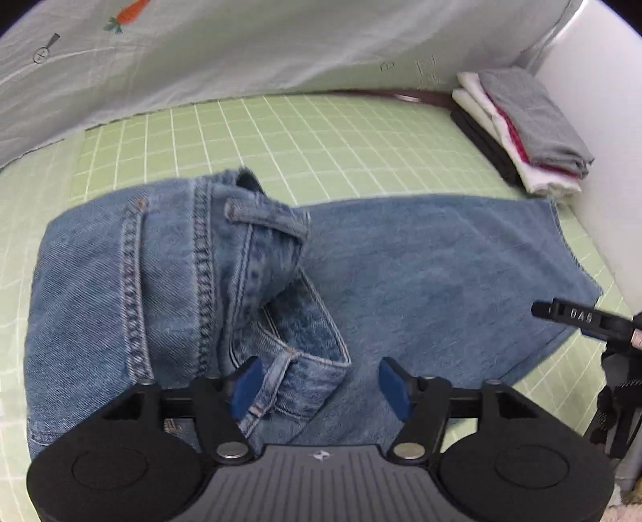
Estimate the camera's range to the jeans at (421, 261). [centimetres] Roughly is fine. Approximately 27cm.
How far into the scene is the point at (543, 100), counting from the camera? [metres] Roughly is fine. About 0.39m from the camera.
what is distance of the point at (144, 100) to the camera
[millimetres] The camera is 333mm from the point at (144, 100).
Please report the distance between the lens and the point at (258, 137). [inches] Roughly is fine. Depth: 13in.
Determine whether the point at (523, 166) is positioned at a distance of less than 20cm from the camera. nope
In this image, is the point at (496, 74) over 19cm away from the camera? yep
